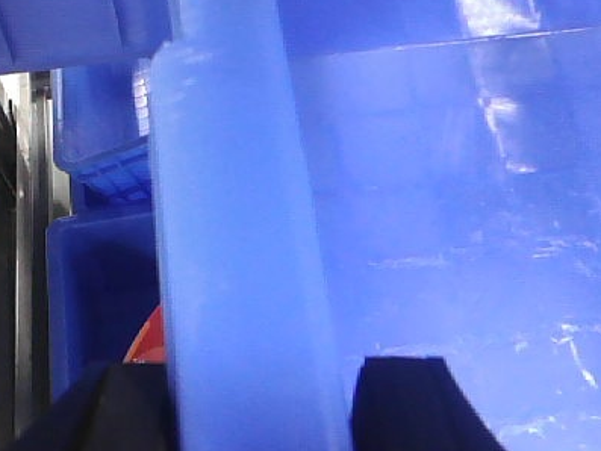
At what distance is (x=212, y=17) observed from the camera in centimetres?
12.6

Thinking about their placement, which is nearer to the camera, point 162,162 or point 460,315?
point 162,162

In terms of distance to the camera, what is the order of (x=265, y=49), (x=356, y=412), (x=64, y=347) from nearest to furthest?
(x=356, y=412) < (x=265, y=49) < (x=64, y=347)

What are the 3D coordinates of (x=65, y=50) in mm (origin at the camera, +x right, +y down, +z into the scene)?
(-150, -111, 466)

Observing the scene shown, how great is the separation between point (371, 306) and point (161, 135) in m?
0.178

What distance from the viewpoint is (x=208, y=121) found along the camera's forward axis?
11.7 centimetres

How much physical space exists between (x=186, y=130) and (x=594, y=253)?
0.223m

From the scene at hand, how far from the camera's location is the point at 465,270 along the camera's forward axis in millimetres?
290

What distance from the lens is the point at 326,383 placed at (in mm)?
100

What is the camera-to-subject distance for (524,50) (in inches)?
12.59

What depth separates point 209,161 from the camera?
11.6 centimetres

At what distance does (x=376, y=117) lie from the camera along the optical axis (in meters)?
0.308

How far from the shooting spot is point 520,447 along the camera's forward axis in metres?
0.268

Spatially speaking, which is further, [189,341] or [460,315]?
[460,315]

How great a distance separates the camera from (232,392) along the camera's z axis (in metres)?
0.100

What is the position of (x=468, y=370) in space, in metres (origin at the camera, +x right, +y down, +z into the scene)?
(0.059, 0.051, 0.274)

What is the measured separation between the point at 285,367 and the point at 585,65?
0.266m

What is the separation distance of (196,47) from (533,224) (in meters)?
0.208

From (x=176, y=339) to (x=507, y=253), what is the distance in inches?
8.37

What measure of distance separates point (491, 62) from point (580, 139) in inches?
1.87

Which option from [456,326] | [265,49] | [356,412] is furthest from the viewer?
[456,326]

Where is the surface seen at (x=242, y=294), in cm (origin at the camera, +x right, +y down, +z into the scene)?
(-0.8, 1.0, 10.7)

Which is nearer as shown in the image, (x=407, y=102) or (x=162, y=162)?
(x=162, y=162)
